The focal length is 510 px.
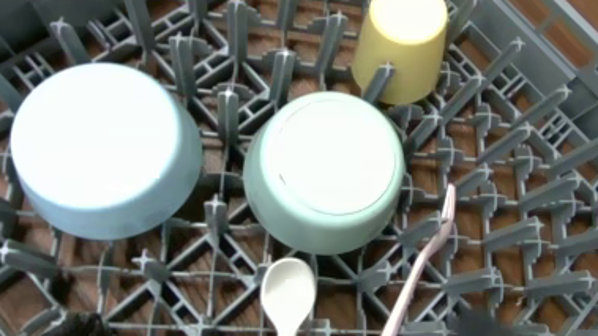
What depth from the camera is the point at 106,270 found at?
38.4 cm

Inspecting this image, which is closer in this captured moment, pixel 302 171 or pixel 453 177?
pixel 302 171

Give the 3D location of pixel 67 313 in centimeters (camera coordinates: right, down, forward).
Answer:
(-16.2, 10.2, 38.4)

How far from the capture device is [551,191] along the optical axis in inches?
15.66

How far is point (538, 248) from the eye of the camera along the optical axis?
40.7 centimetres

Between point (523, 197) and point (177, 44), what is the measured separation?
305 millimetres

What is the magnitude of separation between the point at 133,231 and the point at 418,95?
241 mm

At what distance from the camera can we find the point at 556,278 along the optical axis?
0.372 meters

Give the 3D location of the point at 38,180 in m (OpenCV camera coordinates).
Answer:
(-0.152, 0.007, 0.323)

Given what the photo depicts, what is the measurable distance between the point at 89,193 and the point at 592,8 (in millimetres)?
532

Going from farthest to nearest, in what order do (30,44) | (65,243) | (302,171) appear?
(30,44) > (65,243) > (302,171)

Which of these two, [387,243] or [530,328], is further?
[387,243]

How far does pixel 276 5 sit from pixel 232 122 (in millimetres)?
143

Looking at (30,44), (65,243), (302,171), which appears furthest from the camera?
(30,44)

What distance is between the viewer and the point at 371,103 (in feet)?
1.351

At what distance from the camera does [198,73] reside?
43.9 cm

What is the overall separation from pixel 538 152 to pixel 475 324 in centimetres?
29.8

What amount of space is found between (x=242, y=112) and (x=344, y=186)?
0.130 m

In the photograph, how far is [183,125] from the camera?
355 mm

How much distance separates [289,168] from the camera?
0.341 m

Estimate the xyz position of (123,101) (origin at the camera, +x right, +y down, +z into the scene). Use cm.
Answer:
(-11.1, -4.3, 34.6)

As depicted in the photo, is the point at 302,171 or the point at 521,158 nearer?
the point at 302,171

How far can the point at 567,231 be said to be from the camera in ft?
1.444
